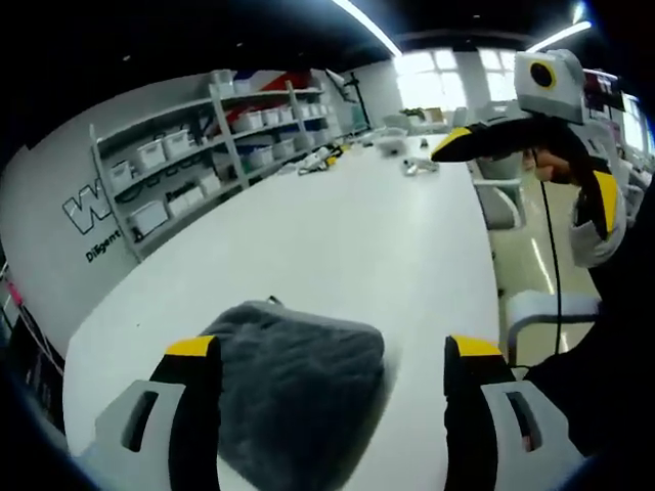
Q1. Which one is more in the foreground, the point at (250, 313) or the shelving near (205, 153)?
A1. When the point at (250, 313) and the shelving near (205, 153) are compared by distance to the camera, the closer is the point at (250, 313).

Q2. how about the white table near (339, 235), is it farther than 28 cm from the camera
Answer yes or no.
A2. yes

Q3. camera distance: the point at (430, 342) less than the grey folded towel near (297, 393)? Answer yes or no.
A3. no

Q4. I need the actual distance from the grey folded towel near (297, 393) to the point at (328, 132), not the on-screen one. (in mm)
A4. Taking depth into account, the grey folded towel near (297, 393) and the point at (328, 132) are 4760 mm apart.

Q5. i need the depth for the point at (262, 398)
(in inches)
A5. The point at (262, 398) has a depth from the camera of 5.2 in.

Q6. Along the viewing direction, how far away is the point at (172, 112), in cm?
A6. The camera sees the point at (172, 112) at a depth of 147.3 cm.

